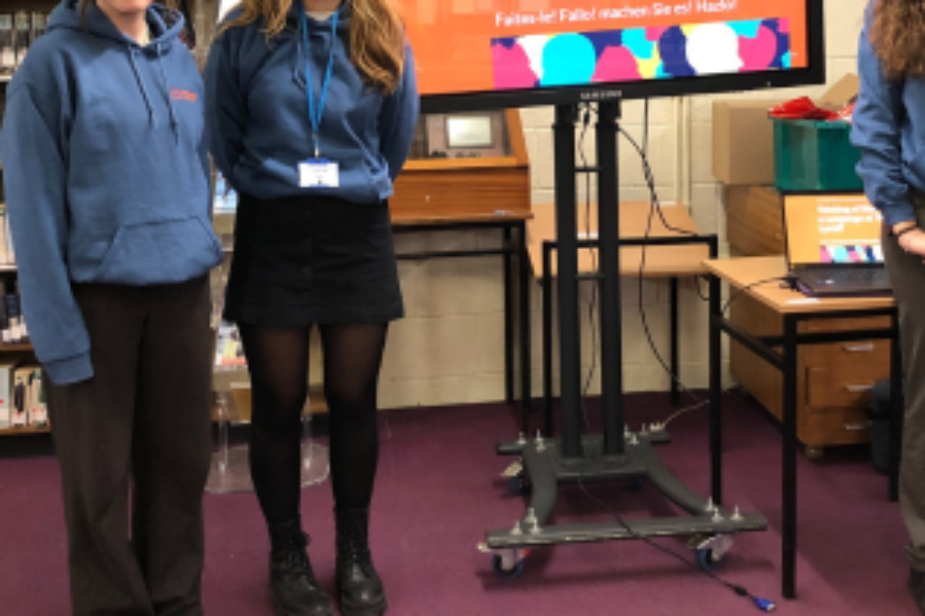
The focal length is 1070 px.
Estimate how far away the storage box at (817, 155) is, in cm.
314.6
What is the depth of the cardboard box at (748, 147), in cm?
358.8
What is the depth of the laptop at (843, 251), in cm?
266.4
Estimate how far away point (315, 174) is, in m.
2.107
